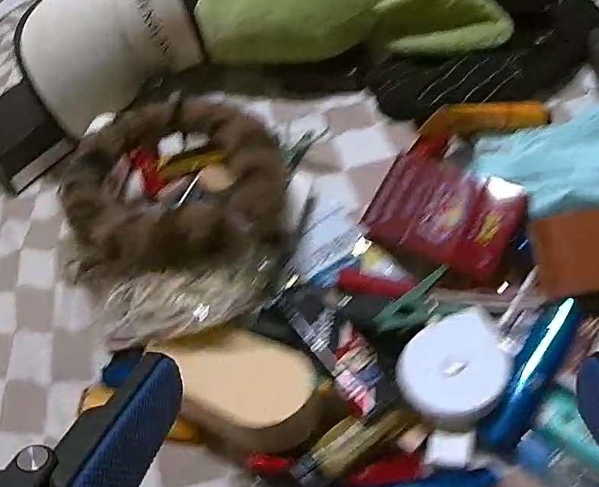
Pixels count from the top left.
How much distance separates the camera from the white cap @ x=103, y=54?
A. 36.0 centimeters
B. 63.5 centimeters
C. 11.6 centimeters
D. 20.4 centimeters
A. 36.0 centimeters
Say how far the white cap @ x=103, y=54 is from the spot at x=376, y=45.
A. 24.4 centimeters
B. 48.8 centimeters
A. 24.4 centimeters
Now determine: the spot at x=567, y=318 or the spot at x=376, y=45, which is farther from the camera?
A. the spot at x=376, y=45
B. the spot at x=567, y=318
A. the spot at x=376, y=45
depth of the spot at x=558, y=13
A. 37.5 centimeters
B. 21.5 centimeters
A. 37.5 centimeters
